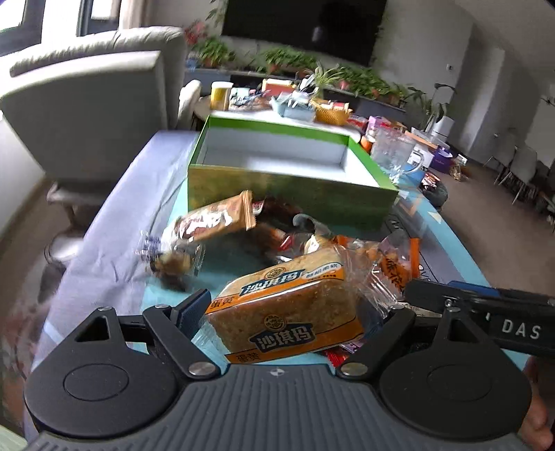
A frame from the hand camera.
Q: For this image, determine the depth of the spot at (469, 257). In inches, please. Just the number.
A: 14.4
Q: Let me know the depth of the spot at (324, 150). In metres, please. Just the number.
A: 0.496
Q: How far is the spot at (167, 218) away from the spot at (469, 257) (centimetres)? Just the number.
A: 48.7
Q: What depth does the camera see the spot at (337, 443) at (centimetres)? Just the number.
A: 3.6
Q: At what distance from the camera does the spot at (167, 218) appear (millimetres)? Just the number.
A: 302
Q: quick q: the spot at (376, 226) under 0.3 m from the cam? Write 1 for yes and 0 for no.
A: 0
